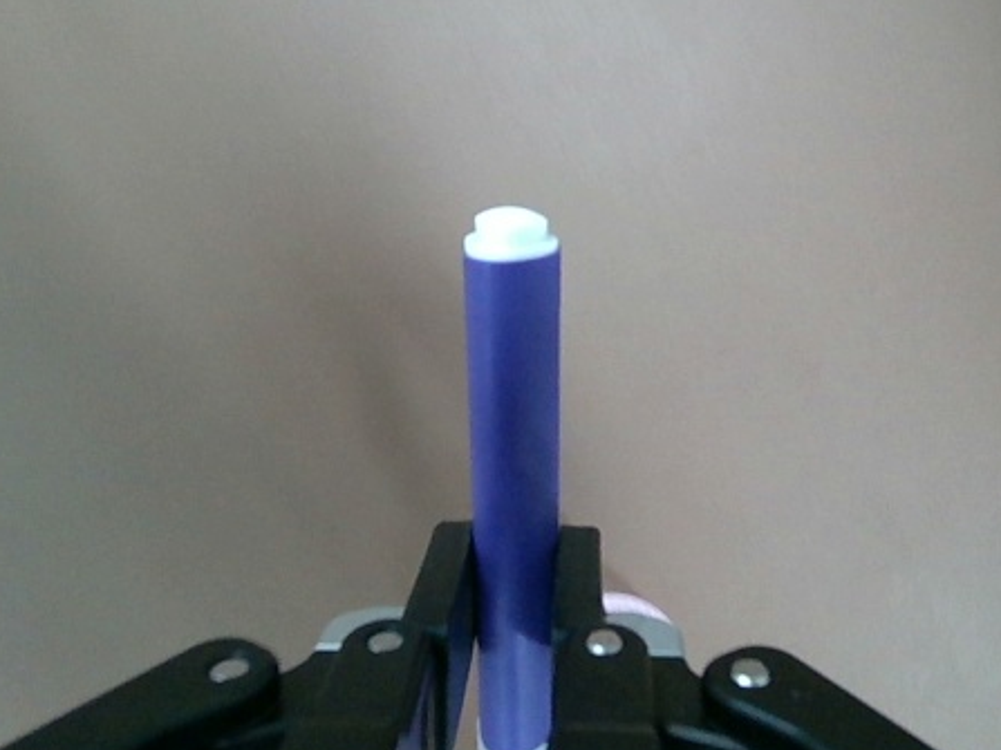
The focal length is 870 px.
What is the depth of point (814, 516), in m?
0.433
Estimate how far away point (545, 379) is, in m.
0.140
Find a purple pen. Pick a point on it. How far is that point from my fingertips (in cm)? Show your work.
Where the fingertips would meet: at (514, 579), depth ≈ 16.4 cm
Purple pen: at (509, 254), depth ≈ 13.4 cm
Ahead = object depth - fingertip depth = 13.4 - 16.4 = -3.0 cm
Right of the fingertips ≈ 0.1 cm
Down from the fingertips ≈ -6.2 cm
Distance = √(ahead² + right² + down²) = √((-3.0)² + 0.1² + (-6.2)²) = 6.9 cm
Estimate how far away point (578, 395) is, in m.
0.411
